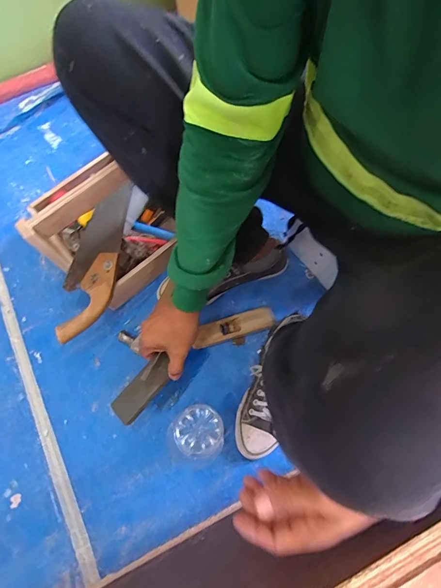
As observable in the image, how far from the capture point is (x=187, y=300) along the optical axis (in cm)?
48.3

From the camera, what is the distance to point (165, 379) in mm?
581

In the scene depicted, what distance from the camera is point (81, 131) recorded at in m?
0.840

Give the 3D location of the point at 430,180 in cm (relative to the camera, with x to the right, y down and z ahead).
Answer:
(17.6, -9.5, 27.8)

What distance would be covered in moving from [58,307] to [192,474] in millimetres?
445

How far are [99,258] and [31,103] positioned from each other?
0.524m

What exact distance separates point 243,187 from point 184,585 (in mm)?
526

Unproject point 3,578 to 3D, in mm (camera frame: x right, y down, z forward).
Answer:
(-386, 505, 591)

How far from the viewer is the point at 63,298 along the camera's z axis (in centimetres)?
73.2

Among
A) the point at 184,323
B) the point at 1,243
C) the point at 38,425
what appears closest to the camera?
the point at 184,323

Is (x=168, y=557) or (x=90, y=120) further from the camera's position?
(x=168, y=557)

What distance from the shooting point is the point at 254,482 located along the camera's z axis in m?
0.391

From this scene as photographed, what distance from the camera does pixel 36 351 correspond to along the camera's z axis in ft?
2.282

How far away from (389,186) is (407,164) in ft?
0.111

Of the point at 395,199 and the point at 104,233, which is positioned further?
the point at 104,233

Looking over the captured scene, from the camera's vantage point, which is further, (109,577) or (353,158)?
(109,577)

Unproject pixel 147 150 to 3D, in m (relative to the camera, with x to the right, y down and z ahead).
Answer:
(-0.100, -0.195, 0.452)

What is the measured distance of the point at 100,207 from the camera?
66.4 centimetres

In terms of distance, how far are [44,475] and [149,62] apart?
2.348 feet

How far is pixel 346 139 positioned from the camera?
0.320m

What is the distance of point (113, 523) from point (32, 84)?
1023 millimetres

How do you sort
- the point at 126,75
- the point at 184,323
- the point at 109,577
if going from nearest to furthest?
the point at 126,75, the point at 184,323, the point at 109,577

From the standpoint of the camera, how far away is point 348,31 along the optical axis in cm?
22.8
